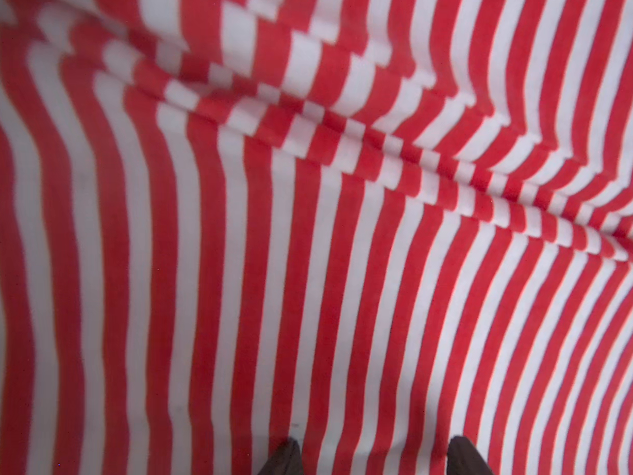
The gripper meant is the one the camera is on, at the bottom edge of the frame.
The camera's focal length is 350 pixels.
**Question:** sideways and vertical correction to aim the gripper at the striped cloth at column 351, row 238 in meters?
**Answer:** Left by 0.00m; up by 0.06m.

